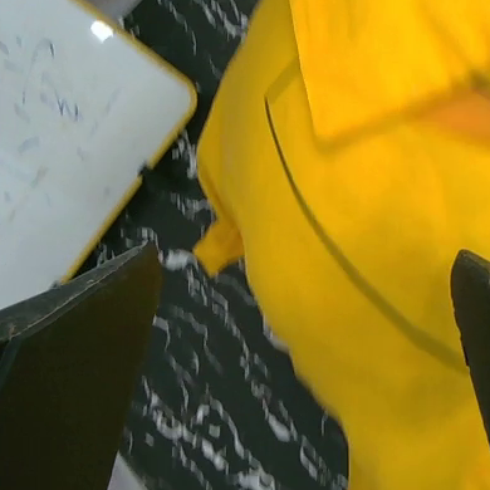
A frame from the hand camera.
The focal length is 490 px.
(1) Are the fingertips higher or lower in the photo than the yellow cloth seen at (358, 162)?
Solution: Lower
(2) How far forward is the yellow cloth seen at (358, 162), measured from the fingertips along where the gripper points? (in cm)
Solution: Roughly 4.9 centimeters
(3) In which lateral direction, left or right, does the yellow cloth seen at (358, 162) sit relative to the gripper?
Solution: Right
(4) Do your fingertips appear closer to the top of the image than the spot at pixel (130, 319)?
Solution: Yes
